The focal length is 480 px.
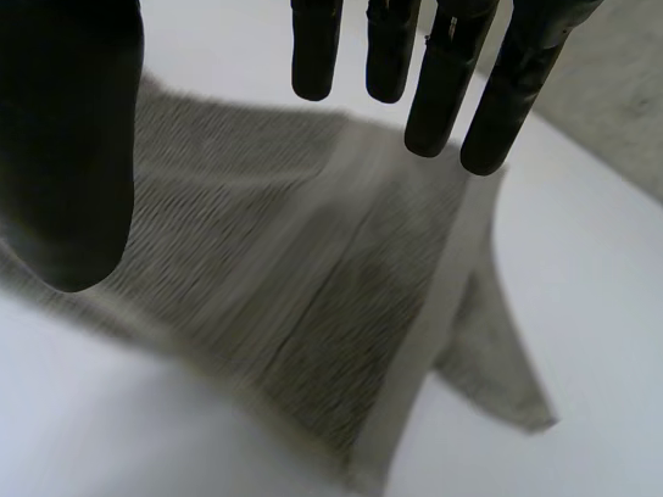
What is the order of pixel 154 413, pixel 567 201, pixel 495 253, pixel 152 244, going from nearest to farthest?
pixel 154 413, pixel 152 244, pixel 495 253, pixel 567 201

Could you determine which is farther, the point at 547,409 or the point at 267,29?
the point at 267,29

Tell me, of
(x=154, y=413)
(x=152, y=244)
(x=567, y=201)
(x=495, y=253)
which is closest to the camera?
(x=154, y=413)

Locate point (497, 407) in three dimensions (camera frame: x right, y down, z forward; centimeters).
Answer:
(8.4, 8.0, 24.8)

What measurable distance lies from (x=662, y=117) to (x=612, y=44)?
10.1 centimetres

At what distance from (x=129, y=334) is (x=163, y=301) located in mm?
23

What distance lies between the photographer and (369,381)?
0.23 meters

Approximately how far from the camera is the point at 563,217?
43.9 centimetres

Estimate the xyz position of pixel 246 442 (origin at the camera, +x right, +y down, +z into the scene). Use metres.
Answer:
(-0.033, 0.075, 0.186)

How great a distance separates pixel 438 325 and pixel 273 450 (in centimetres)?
12.3

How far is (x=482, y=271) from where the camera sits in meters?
0.33

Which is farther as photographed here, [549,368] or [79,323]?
[549,368]

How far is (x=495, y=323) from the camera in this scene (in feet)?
0.97

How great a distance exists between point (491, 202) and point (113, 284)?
0.996ft

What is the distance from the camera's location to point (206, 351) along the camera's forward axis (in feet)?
0.67

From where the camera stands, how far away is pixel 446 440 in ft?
0.73

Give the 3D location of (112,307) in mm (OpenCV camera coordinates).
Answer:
(-93, 25, 200)

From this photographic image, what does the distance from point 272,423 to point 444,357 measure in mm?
105

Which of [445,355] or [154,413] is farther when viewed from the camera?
[445,355]

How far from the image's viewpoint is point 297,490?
0.18 m

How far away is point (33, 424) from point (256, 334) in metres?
0.09

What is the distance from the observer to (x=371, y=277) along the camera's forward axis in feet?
0.92

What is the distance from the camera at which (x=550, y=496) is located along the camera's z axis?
0.734ft
